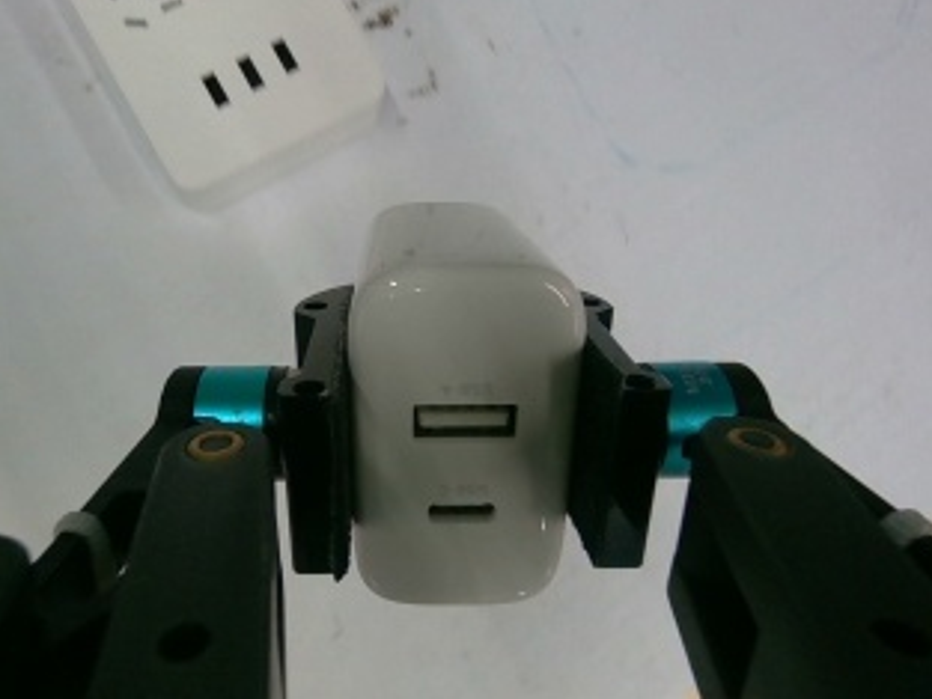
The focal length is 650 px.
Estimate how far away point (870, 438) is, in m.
0.29
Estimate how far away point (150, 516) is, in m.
0.06
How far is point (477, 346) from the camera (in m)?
0.09
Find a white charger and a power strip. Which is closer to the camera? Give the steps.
White charger: pixel (466, 313), depth ~ 8.7 cm
Power strip: pixel (242, 66), depth ~ 22.9 cm
Comparison: 8.7 < 22.9
Closer to the camera: white charger
